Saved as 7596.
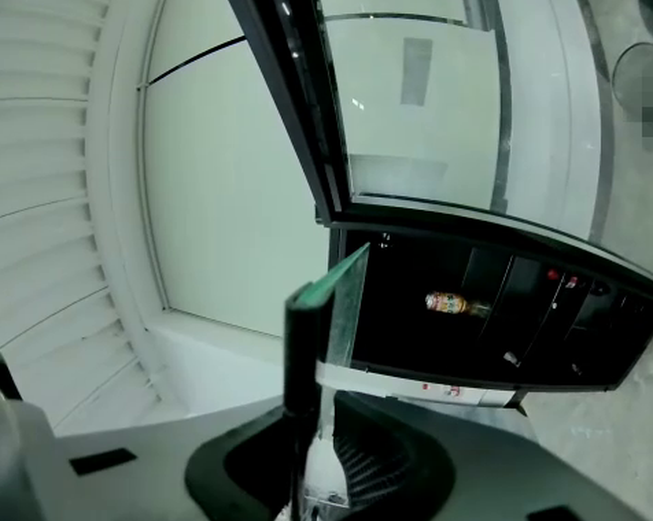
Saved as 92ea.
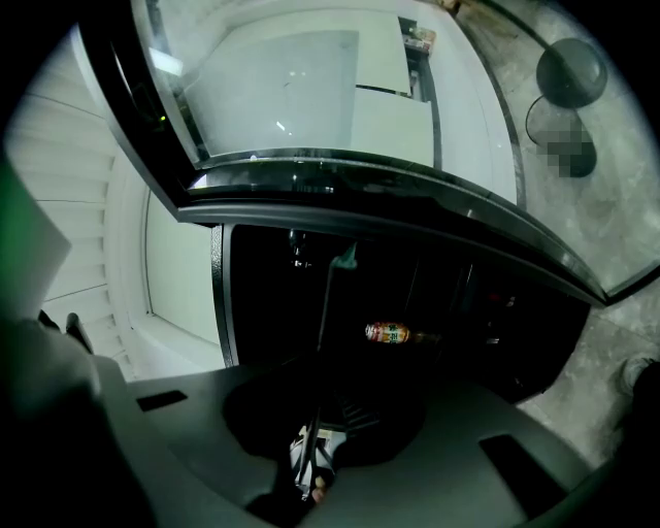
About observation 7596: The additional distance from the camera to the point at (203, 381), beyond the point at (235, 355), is 21 cm.
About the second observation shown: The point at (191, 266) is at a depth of 78 cm.
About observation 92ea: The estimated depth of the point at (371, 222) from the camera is 8 cm.
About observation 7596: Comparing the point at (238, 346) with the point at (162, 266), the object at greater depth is the point at (162, 266).
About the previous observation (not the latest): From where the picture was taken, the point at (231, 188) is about 98 cm away.
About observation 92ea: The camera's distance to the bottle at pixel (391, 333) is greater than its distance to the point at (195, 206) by 27 cm.
